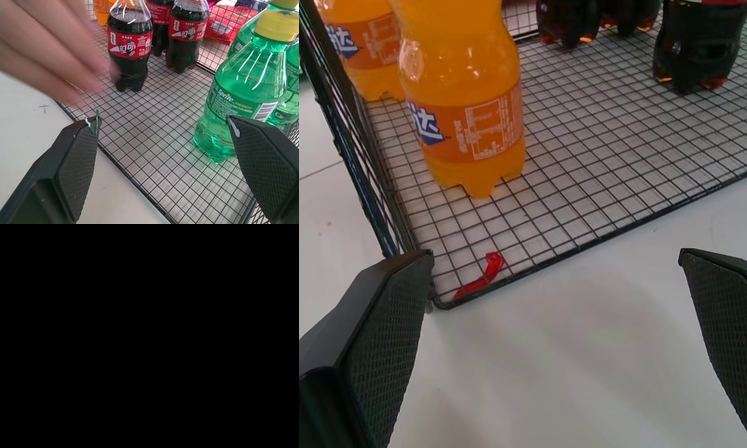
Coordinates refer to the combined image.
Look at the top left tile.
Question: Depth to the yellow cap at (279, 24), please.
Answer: Approximately 128 millimetres

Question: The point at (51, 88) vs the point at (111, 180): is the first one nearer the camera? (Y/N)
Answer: Y

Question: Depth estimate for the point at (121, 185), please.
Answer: Approximately 198 millimetres

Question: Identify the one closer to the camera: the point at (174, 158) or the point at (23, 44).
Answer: The point at (23, 44)

